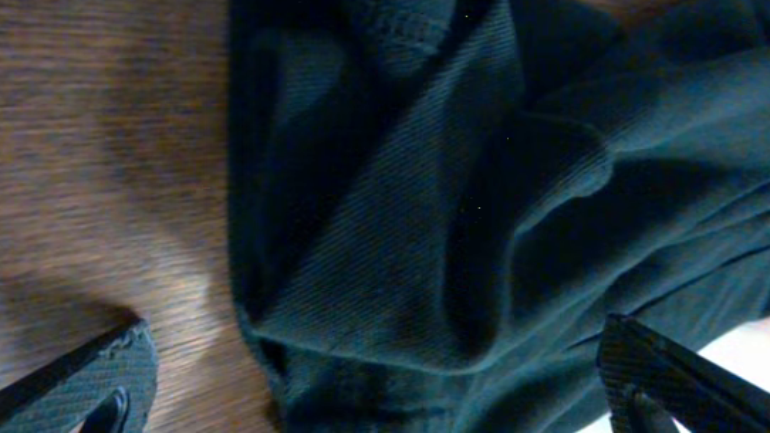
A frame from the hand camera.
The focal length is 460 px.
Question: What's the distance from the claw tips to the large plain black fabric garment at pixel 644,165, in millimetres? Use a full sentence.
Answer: The distance from the fingertips to the large plain black fabric garment at pixel 644,165 is 130 millimetres.

